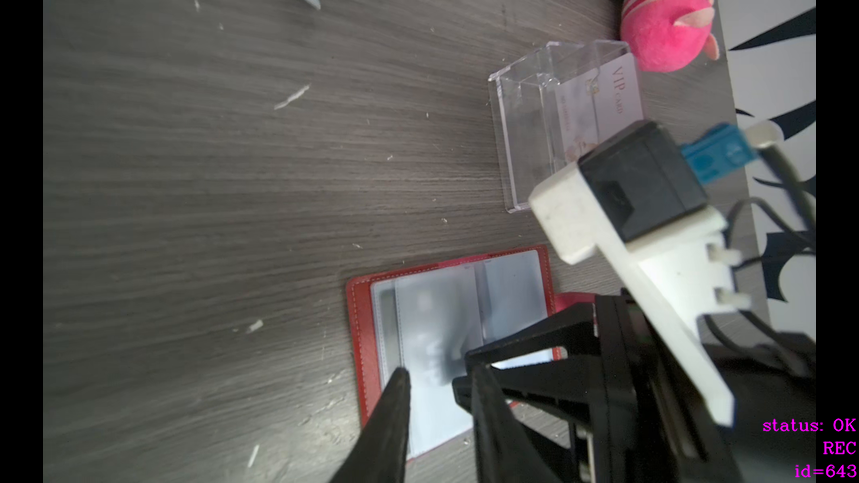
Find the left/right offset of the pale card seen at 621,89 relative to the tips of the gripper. 13.5 cm right or so.
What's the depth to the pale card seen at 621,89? Around 19.3 cm.
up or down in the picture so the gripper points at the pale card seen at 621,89 In the picture, up.
